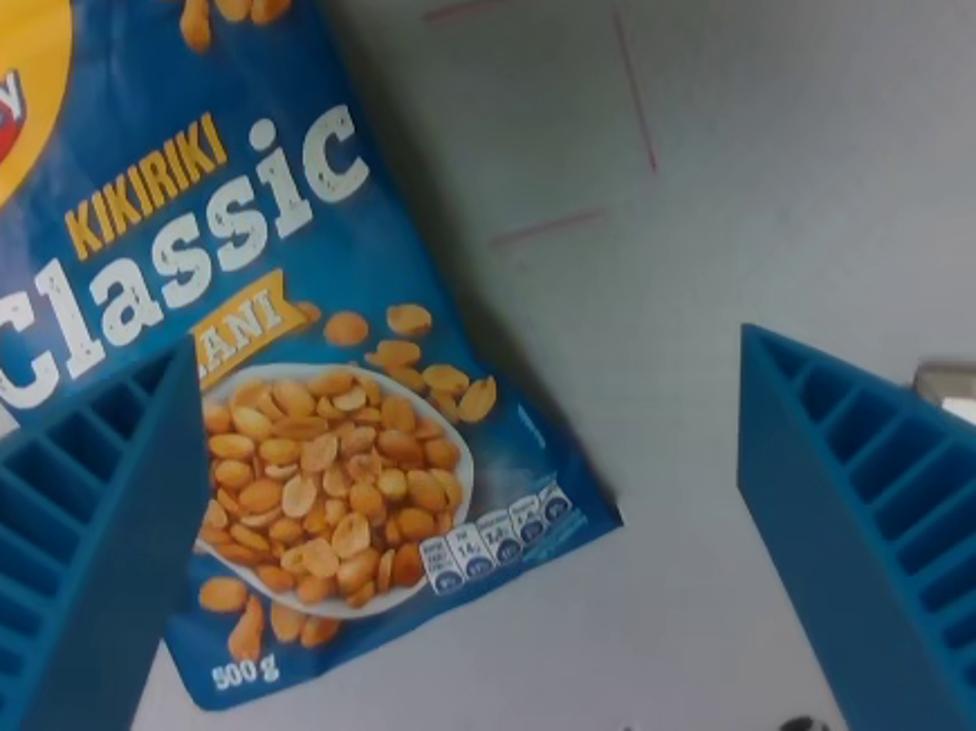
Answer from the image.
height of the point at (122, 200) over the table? 3.2 centimetres
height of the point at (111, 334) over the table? 3.0 centimetres
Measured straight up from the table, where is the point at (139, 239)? 3.2 centimetres
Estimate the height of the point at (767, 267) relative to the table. 0.0 centimetres
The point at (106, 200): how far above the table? 3.1 centimetres
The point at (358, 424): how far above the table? 2.5 centimetres
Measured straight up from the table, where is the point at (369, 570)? 1.9 centimetres
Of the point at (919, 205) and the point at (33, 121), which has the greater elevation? the point at (33, 121)
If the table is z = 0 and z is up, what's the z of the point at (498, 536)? 1.7 centimetres
